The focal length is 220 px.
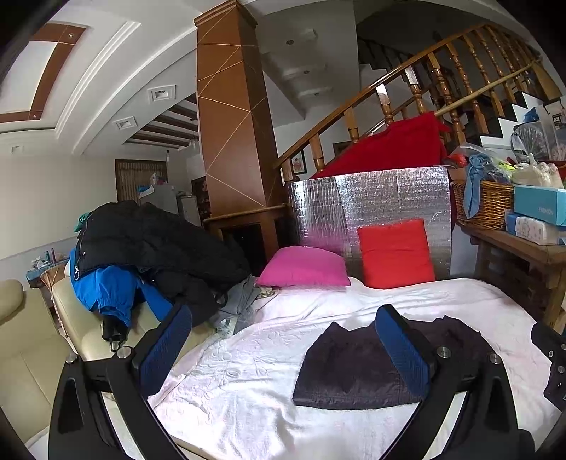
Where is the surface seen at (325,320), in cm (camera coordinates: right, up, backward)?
(16.9, -29.7, -79.8)

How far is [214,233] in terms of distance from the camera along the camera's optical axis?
1.31m

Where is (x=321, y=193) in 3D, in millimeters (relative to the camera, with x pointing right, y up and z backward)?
(242, 308, -1284)

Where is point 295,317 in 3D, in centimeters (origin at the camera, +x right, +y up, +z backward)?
(5.6, -30.5, -86.2)

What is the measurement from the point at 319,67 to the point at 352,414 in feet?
13.51

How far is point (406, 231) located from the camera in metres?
1.10

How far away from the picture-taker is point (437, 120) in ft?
3.11

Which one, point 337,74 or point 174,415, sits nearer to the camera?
point 174,415

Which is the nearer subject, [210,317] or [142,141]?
[210,317]

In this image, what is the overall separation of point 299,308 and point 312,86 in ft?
13.78

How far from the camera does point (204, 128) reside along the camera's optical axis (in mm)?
1227

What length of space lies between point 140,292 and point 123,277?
0.11m

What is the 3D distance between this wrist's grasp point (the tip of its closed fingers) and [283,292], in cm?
84.5

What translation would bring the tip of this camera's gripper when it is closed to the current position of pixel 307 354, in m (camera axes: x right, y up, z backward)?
(0.071, -0.264, -0.407)

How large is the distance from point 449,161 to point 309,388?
1172mm

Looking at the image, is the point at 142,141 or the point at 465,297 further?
the point at 142,141

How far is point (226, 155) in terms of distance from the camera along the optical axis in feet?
3.99

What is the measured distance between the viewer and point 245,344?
0.72 m

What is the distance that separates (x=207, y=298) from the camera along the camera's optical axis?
76.4 cm

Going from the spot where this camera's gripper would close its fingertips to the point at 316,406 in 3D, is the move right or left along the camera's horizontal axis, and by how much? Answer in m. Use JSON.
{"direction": "right", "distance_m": 0.081}

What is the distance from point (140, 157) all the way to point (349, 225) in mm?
5185

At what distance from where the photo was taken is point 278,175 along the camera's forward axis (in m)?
1.42

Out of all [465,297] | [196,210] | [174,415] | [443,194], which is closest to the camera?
[174,415]

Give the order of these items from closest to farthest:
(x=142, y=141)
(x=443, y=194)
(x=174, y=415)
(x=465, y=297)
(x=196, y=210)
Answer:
1. (x=174, y=415)
2. (x=465, y=297)
3. (x=443, y=194)
4. (x=142, y=141)
5. (x=196, y=210)

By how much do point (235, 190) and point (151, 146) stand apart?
484.5 centimetres

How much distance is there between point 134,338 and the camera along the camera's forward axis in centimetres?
54.7

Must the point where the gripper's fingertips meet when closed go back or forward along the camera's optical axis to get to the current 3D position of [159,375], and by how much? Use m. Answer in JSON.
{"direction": "back", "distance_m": 0.058}
